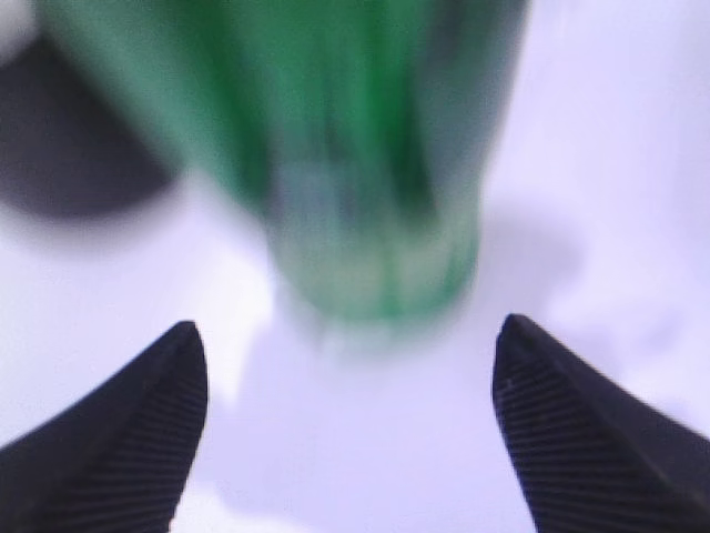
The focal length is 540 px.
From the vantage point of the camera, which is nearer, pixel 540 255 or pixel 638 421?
pixel 638 421

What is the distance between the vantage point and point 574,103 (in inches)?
8.74

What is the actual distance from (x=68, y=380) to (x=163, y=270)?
0.046 metres

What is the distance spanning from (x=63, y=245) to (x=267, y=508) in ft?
0.407

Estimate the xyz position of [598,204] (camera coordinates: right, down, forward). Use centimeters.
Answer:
(8.5, -1.5, 19.4)

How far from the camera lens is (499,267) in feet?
0.601

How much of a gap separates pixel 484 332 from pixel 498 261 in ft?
0.088

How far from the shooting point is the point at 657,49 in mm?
238

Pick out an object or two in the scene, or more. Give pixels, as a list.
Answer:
- blurred green bottle (366, 166)

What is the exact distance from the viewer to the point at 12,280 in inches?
7.80

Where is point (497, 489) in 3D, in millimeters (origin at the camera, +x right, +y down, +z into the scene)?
(37, 64, 146)

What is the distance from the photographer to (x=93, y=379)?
17.5cm

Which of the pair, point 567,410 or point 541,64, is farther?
point 541,64

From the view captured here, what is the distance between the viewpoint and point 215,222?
20.4 centimetres

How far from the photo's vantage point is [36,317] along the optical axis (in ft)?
0.621

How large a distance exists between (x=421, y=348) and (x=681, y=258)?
91 mm

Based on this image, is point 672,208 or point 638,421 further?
point 672,208

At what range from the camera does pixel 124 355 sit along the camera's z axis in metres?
0.178
